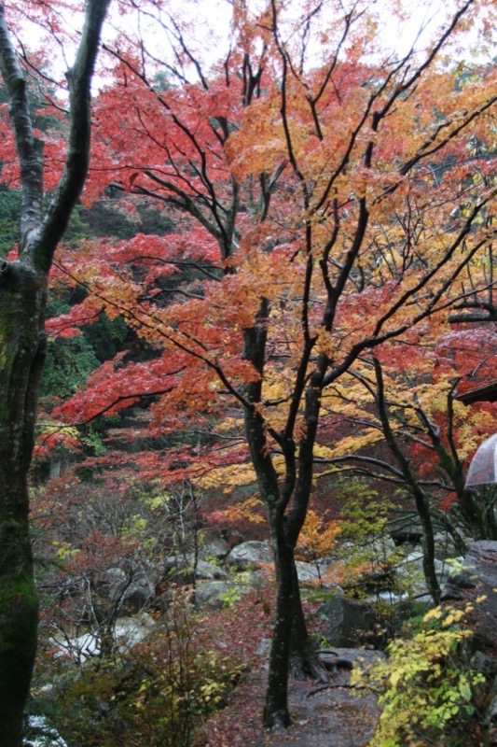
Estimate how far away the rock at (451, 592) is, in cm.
483.2
